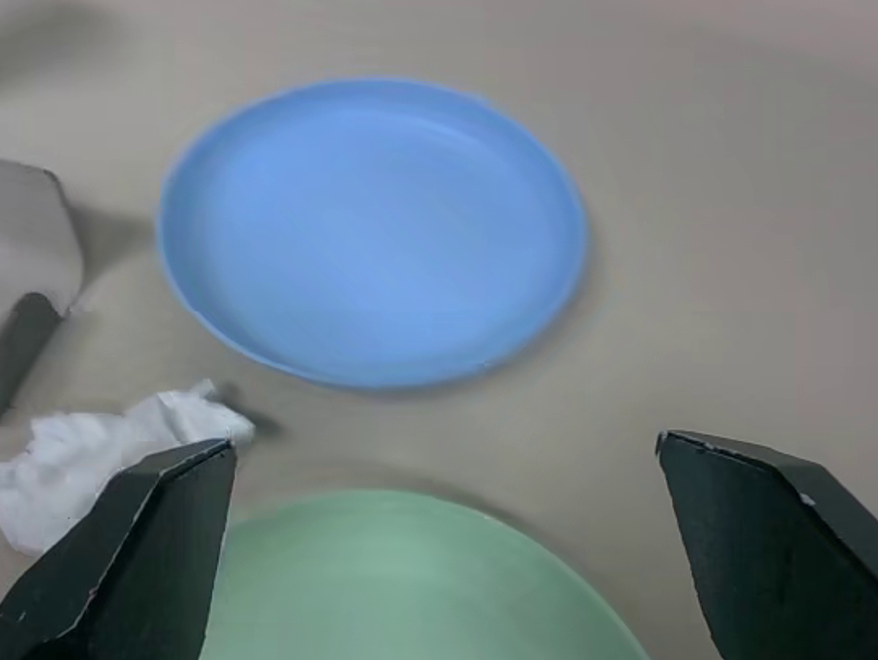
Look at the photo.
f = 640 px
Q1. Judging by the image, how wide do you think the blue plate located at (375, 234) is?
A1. Close to 18.2 cm.

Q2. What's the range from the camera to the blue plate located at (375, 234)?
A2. That's 28.5 cm.

